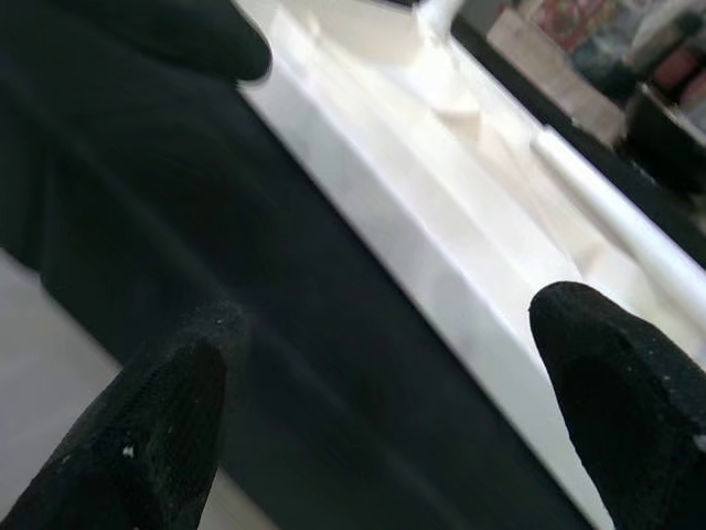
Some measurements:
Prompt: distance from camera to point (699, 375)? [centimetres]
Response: 6.4 centimetres.

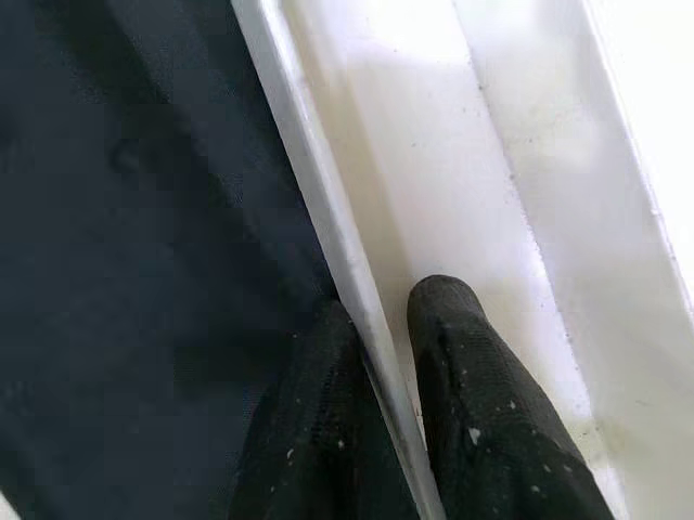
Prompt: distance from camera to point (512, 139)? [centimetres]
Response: 11.9 centimetres.

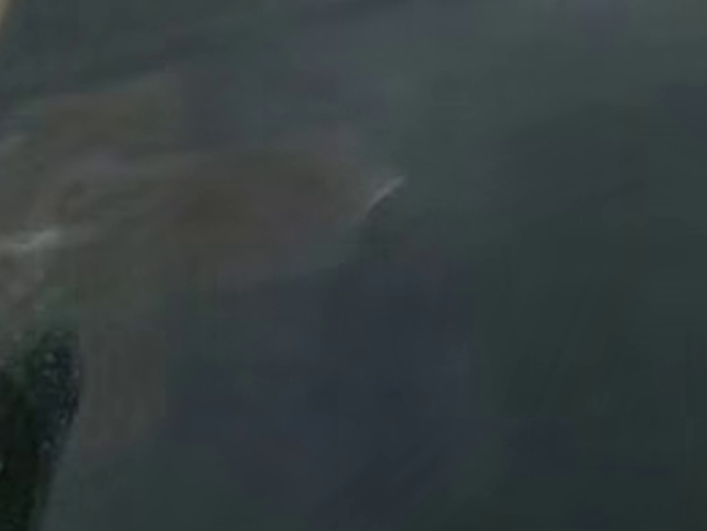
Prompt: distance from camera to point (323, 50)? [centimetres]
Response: 32.7 centimetres.

